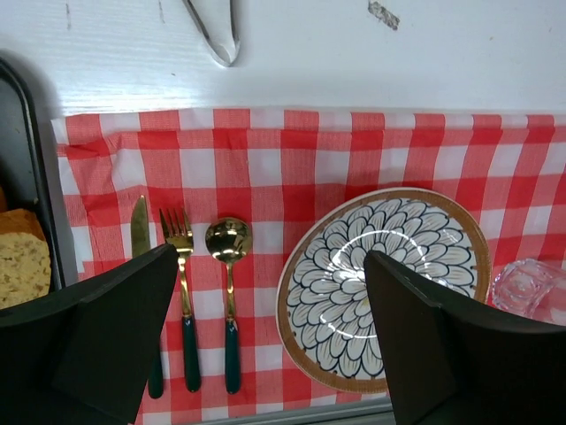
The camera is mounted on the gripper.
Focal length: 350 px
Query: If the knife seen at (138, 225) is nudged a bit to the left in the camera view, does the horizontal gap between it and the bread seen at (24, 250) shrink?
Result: yes
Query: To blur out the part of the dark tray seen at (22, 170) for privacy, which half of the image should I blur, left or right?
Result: left
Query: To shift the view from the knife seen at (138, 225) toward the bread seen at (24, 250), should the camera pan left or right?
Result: left
